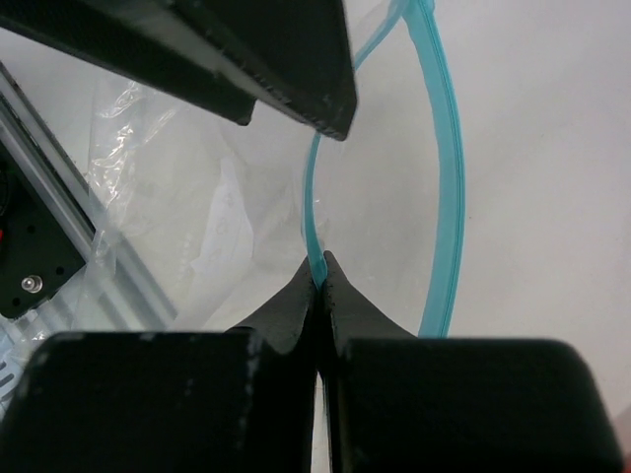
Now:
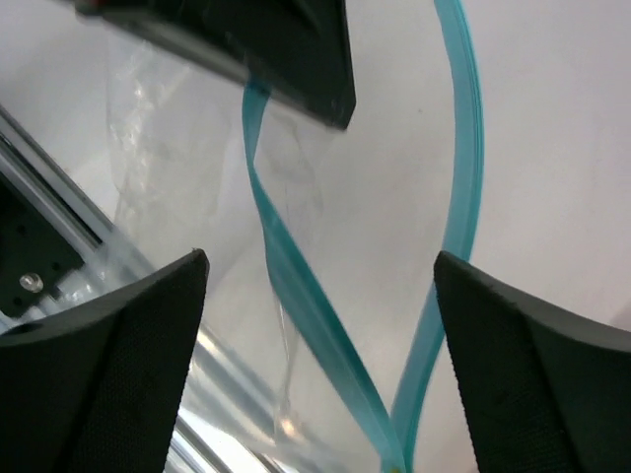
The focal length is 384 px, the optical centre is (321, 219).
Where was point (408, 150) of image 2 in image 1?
[440, 184]
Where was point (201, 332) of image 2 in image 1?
hidden
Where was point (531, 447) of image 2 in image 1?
on the gripper
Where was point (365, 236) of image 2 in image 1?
[385, 270]
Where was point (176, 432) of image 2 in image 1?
hidden
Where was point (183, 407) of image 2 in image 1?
hidden
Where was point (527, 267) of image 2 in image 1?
[556, 322]
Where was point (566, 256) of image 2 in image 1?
[600, 315]
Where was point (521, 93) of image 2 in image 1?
[565, 136]
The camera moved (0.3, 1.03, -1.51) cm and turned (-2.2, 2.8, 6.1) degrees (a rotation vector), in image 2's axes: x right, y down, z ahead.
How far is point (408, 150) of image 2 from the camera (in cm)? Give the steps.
Same point in image 1: (440, 184)
Lens distortion: small
Without the rotation = (440, 184) rotated by (2.2, -2.8, -6.1) degrees = (415, 158)
Disparity in y = 158 - 150 = 8 px, too small to triangulate
Depth by eye: about 35.4 cm
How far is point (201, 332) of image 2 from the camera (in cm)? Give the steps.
Same point in image 1: hidden, so can't triangulate
Depth by eye: about 32.3 cm
